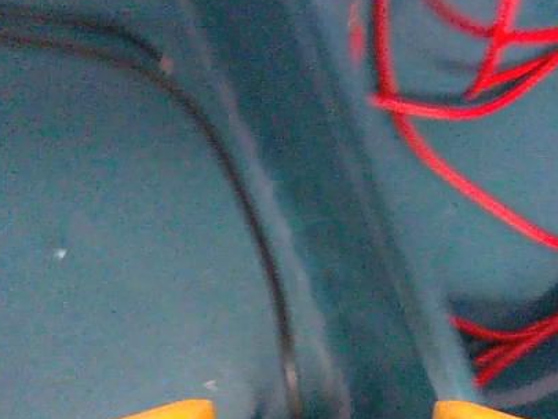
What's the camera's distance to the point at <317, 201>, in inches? 6
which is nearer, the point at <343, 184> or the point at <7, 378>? point at <343, 184>
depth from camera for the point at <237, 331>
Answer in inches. 7
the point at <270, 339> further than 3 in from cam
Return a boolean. True
